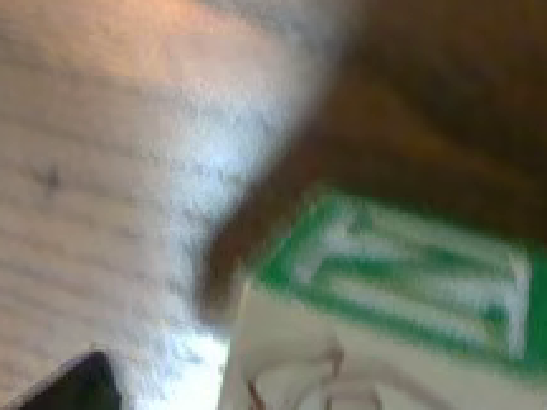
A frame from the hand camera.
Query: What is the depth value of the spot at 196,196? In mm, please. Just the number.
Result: 107
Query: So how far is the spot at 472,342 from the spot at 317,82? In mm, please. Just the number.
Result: 38
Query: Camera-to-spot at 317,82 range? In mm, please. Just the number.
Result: 97
